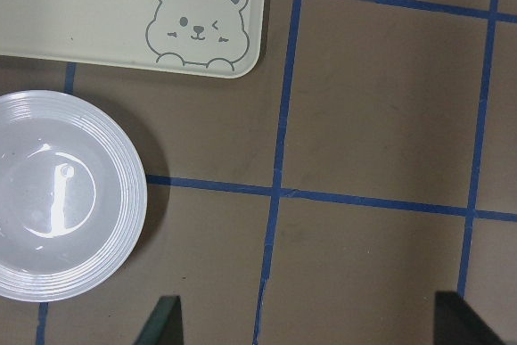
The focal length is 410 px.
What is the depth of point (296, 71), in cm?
48.4
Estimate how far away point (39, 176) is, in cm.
45.8
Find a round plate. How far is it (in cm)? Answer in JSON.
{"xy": [68, 179], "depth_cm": 46.1}
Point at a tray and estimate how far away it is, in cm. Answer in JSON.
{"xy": [167, 5], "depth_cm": 47.0}
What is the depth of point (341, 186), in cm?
49.2
